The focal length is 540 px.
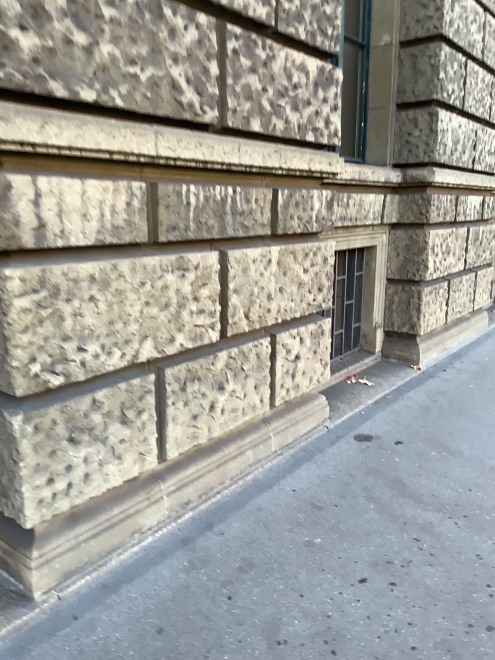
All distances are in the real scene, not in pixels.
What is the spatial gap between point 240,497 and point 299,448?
0.67 m

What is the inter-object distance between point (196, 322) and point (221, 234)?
452 mm

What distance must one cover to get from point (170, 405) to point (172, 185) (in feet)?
3.27

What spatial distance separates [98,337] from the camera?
7.03 ft

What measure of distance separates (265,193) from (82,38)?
1.26m

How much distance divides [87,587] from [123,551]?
23cm

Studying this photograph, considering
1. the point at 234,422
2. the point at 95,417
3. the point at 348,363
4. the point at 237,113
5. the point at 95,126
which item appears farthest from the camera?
the point at 348,363

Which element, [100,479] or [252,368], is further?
[252,368]

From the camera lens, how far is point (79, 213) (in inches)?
78.7

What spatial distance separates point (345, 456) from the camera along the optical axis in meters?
3.29

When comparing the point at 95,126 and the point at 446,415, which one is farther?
the point at 446,415

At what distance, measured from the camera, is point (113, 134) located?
2033mm

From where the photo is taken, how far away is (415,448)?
338 cm

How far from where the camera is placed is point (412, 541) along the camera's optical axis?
8.13 ft

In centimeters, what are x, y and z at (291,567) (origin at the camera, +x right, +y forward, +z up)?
(19, 229, -103)

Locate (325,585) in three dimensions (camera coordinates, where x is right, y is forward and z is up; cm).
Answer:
(32, 219, -106)

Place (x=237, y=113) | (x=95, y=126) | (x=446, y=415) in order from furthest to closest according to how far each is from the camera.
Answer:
(x=446, y=415)
(x=237, y=113)
(x=95, y=126)

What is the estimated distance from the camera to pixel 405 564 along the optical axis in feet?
7.61

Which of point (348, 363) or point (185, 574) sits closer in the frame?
point (185, 574)

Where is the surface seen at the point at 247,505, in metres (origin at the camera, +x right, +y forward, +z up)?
(0.01, 2.73, -0.92)

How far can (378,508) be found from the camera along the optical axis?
2736mm

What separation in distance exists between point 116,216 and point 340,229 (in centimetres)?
210

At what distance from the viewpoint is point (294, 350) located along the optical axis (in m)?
3.32
